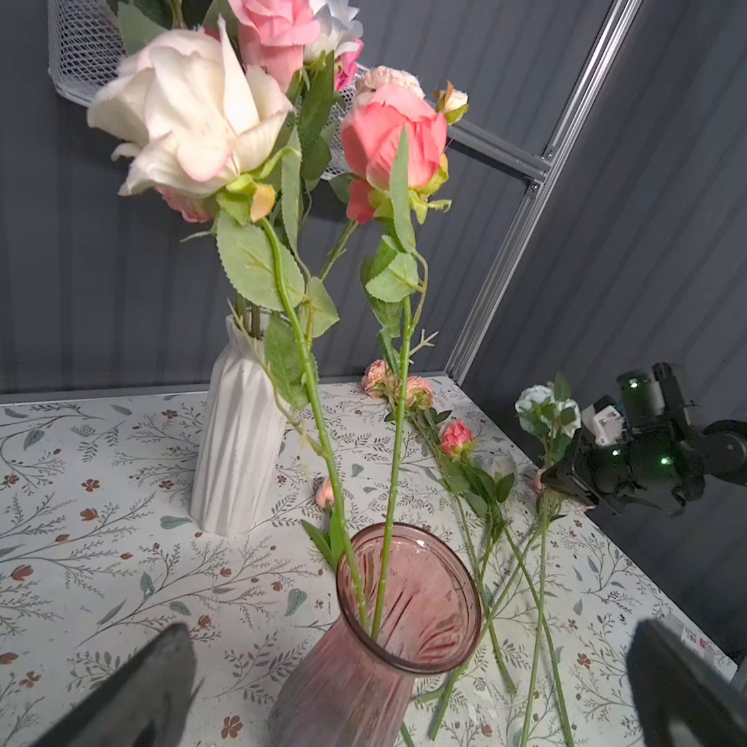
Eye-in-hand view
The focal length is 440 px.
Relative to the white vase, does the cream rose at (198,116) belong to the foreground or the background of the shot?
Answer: The foreground
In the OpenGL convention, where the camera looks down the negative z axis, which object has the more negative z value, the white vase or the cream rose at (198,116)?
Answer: The white vase
